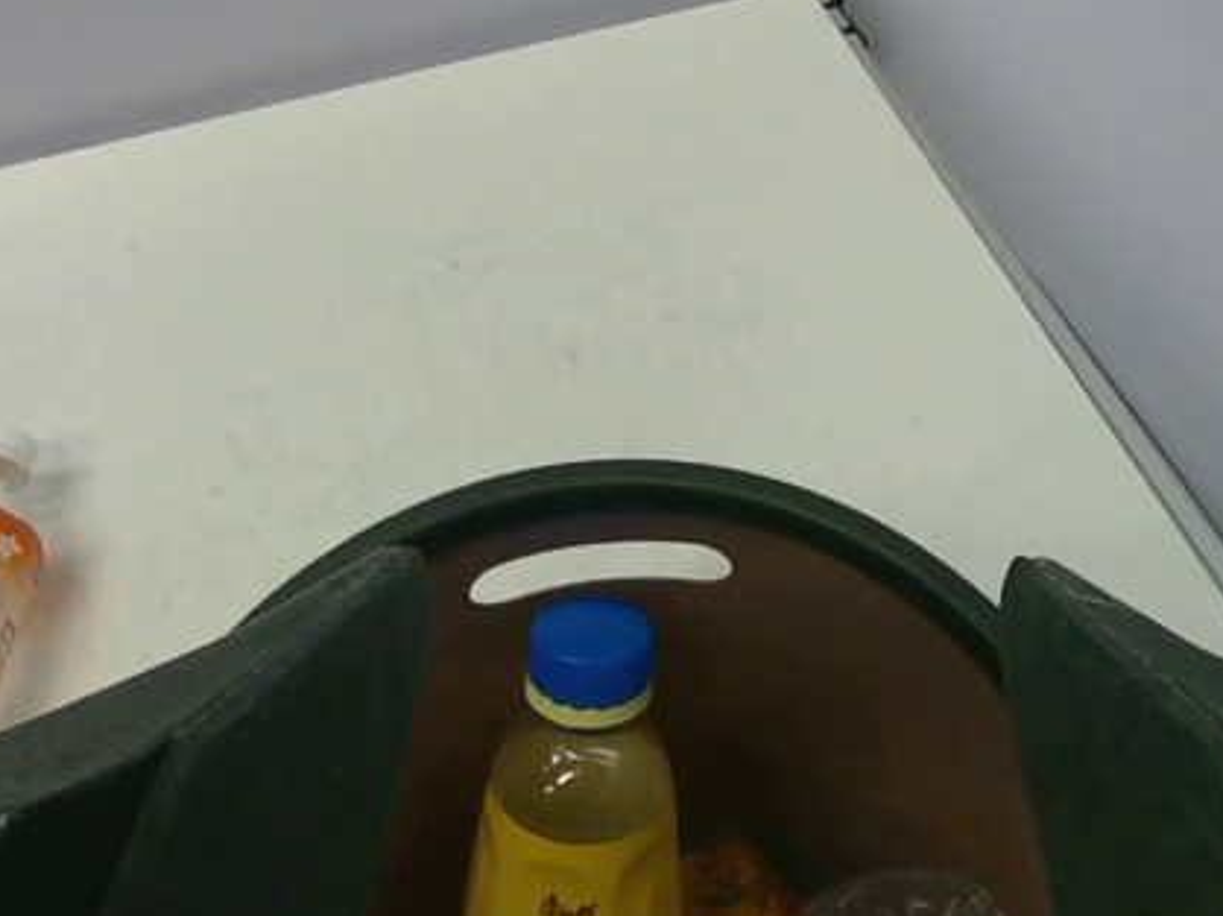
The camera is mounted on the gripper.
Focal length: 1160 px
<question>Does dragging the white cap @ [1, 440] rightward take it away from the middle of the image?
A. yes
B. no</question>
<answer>B.</answer>
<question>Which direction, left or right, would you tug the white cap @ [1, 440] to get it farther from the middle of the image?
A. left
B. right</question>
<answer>A.</answer>
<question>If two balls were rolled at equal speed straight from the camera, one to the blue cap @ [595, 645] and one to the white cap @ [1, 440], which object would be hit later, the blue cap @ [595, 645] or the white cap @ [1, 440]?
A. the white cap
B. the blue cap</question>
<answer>A.</answer>
